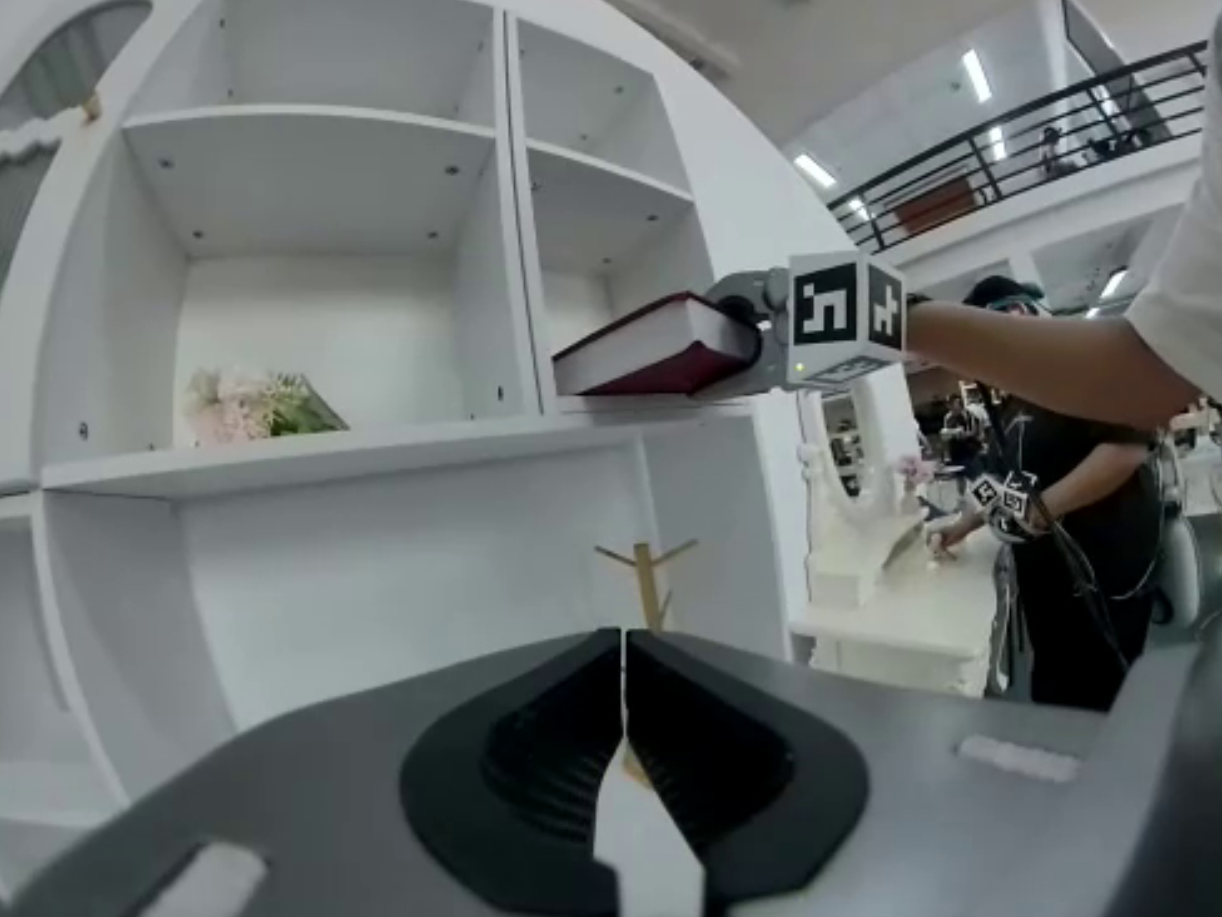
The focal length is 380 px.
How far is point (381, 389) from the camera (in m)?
0.444
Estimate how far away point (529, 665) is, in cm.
8.4
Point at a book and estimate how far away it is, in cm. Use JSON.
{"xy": [677, 341], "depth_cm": 27.8}
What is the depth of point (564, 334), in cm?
60.9
